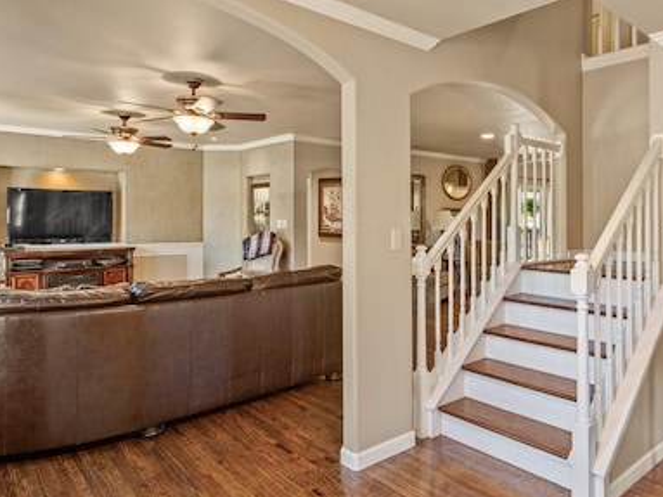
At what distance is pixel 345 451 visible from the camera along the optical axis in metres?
2.85

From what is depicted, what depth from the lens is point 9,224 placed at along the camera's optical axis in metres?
7.03

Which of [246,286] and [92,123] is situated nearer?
[246,286]

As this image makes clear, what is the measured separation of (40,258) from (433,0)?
6186 millimetres

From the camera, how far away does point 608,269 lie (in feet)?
8.00

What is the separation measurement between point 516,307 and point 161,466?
2.33 m

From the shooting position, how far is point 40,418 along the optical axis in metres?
3.05

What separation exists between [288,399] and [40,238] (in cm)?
494

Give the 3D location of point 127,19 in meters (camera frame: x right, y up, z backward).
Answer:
(-1.23, 1.40, -3.23)

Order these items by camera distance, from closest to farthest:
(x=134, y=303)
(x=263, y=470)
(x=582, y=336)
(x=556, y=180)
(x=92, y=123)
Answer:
(x=582, y=336)
(x=263, y=470)
(x=134, y=303)
(x=556, y=180)
(x=92, y=123)

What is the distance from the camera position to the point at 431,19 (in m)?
2.69

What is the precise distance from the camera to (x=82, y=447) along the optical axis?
321 cm

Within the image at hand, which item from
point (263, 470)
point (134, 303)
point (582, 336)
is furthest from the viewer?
point (134, 303)

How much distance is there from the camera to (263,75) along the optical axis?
440 centimetres

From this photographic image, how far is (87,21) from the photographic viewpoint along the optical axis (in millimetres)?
3289

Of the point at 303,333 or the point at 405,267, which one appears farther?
the point at 303,333

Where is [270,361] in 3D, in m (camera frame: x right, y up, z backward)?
(-0.43, -0.82, -3.88)

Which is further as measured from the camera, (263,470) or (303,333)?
(303,333)

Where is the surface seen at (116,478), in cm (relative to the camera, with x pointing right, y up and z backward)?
(-109, -118, -282)

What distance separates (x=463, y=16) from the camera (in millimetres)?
2628

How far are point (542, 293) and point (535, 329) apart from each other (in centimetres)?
35

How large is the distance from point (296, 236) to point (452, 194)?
3.01m

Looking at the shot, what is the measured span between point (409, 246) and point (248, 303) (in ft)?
4.34
